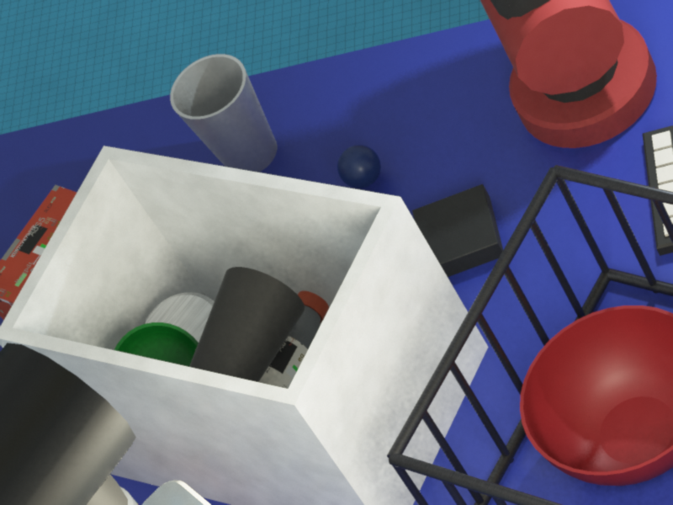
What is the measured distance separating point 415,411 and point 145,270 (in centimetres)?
37.0

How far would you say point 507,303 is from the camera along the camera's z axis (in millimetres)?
2337

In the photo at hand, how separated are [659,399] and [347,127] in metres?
0.469

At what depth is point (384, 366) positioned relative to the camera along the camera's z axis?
7.139 ft

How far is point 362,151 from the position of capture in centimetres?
245.3

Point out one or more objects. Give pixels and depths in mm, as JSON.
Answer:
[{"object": "cup", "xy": [246, 324], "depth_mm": 2224}, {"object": "bowl", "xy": [605, 396], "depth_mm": 2233}]

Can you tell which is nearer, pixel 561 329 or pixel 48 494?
pixel 48 494

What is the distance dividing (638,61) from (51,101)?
1.782m

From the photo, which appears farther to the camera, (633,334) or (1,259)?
(1,259)

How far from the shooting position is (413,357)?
2.212 meters

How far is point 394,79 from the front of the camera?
2542mm

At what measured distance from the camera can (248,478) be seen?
224.8 cm

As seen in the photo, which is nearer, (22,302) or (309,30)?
(22,302)

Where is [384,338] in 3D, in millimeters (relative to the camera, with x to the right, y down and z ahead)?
(39, 69, 2169)

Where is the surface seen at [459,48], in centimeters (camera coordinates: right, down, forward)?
(11.6, -19.2, 253.5)

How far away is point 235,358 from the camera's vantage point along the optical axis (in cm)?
221.4

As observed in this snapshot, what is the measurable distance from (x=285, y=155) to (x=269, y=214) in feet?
0.944

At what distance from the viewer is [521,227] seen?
217.0 centimetres
